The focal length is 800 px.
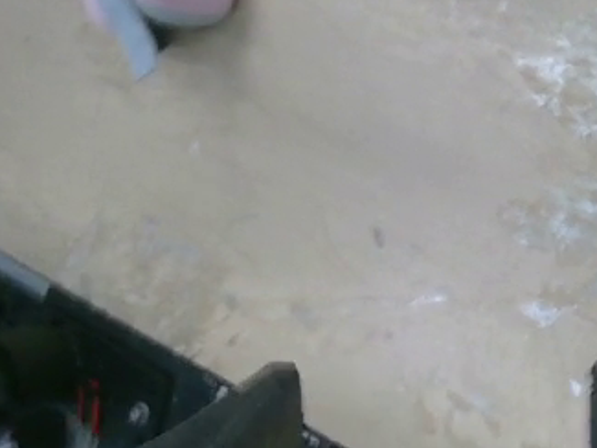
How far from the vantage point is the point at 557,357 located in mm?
438

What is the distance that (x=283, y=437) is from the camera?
132mm

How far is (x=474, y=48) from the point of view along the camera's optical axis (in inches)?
17.83

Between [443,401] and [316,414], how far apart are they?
0.302 feet

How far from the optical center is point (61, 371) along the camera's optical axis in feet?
1.992

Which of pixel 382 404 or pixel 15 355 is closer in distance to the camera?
pixel 382 404

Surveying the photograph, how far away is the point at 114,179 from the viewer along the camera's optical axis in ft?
1.980

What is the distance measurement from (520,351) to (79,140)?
1.164ft

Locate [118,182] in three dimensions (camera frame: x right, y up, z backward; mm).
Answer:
(-123, 28, -602)

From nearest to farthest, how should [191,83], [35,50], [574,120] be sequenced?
[574,120] < [191,83] < [35,50]

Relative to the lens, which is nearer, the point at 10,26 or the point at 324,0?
the point at 324,0

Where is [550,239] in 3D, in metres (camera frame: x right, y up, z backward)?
(0.142, -0.008, -0.436)

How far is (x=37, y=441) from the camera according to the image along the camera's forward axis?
23.79 inches

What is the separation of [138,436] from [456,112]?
329mm

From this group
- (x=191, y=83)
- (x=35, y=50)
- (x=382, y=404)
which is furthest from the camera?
(x=35, y=50)

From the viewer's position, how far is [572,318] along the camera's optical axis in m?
0.432

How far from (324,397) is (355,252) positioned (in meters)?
0.100

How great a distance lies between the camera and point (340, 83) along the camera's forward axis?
501 mm

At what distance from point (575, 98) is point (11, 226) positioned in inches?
17.47

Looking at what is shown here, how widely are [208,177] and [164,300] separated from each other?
9.7cm

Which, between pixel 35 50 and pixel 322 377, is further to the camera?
pixel 35 50

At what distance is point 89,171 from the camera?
616 mm

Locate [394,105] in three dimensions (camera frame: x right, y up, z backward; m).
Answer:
(0.059, 0.071, -0.483)
